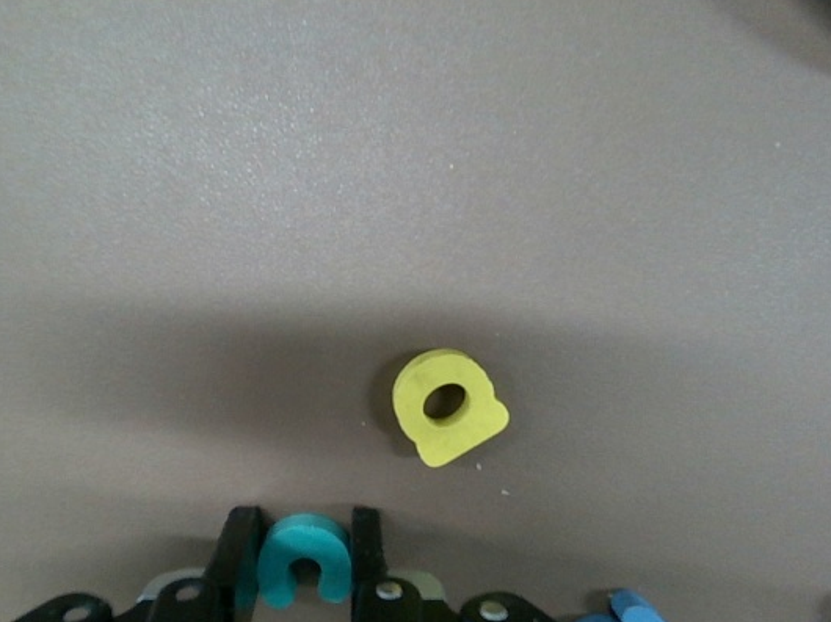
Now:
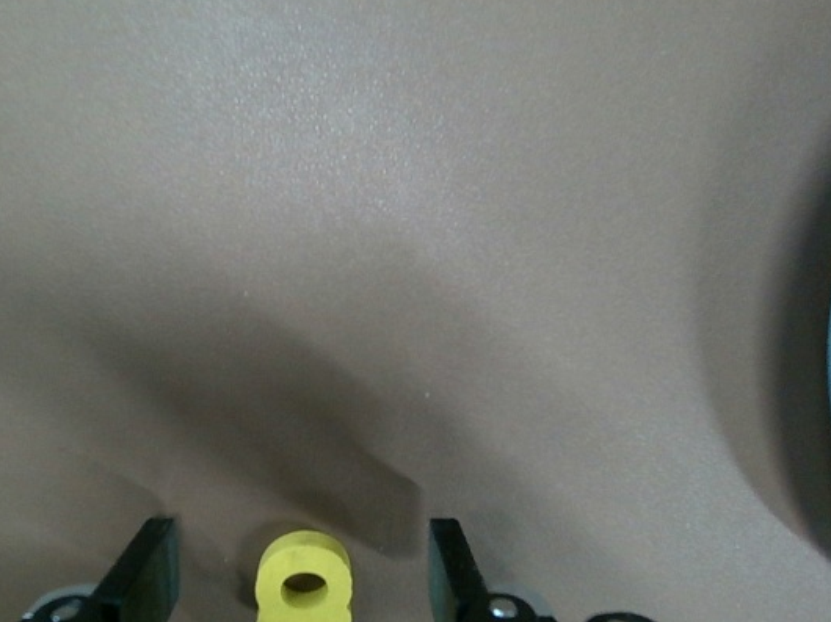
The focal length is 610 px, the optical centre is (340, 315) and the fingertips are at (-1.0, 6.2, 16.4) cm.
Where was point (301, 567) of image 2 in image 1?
[431, 385]
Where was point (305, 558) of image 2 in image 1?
[429, 374]
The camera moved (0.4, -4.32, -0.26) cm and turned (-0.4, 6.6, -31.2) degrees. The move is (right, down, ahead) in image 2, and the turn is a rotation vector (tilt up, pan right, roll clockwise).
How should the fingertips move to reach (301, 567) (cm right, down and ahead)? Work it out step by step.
Match in image 1: (431, 385)
Lens distortion: small
With the camera's turn undone = (431, 385) rotated by (0.4, -6.6, 31.2) degrees = (316, 399)
Shift in y = 399 - 567 = -168 px
Pixels from centre = 399 - 315 = 84 px
Depth = (focal length · move down - pixels from centre · move ahead) / shift = (610 · (-4.32) - 84 · (-0.26)) / (-168) = (-2635.2 - (-21.84)) / (-168) = -2613.36 / (-168) = 15.6 cm
Right of the camera = (x - centre x) · depth / focal length = (301 - 340) · 15.6 / 610 = -1.0 cm
Down from the camera = (y - centre y) · depth / focal length = (567 - 315) · 15.6 / 610 = 6.4 cm
From the fingertips = (right, down, depth) - fingertips = (-1.0, 6.4, 15.6) - (-1.0, 6.2, 16.4) = (0.0, 0.2, -0.8) cm
Would closing now pinch that exact spot? yes
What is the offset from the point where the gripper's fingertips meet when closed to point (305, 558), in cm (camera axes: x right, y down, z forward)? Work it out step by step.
Match in image 1: (429, 374)
Lens distortion: small
With the camera's turn undone = (429, 374) rotated by (0.4, -6.6, 31.2) degrees = (320, 388)
Shift in y = 388 - 558 = -170 px
Pixels from centre = 388 - 315 = 73 px
Depth = (focal length · move down - pixels from centre · move ahead) / shift = (610 · (-4.32) - 73 · (-0.26)) / (-170) = (-2635.2 - (-18.98)) / (-170) = -2616.22 / (-170) = 15.4 cm
Right of the camera = (x - centre x) · depth / focal length = (305 - 340) · 15.4 / 610 = -0.9 cm
Down from the camera = (y - centre y) · depth / focal length = (558 - 315) · 15.4 / 610 = 6.1 cm
From the fingertips = (right, down, depth) - fingertips = (-0.9, 6.1, 15.4) - (-1.0, 6.2, 16.4) = (0.1, -0.1, -1.0) cm
Would closing now pinch that exact spot? yes
